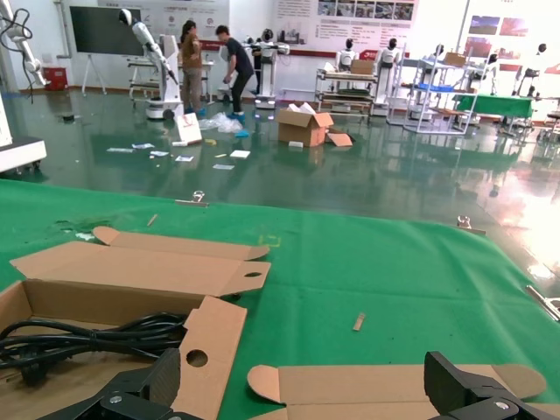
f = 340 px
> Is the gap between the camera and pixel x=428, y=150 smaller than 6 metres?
yes
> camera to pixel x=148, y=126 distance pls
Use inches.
About 174.4 inches from the camera.
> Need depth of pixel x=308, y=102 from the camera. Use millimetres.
About 5613 millimetres.
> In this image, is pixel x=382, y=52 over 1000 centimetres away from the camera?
no
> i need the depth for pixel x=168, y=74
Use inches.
Roughly 174.6 inches.
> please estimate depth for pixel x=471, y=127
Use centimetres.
Close to 530.9 centimetres.
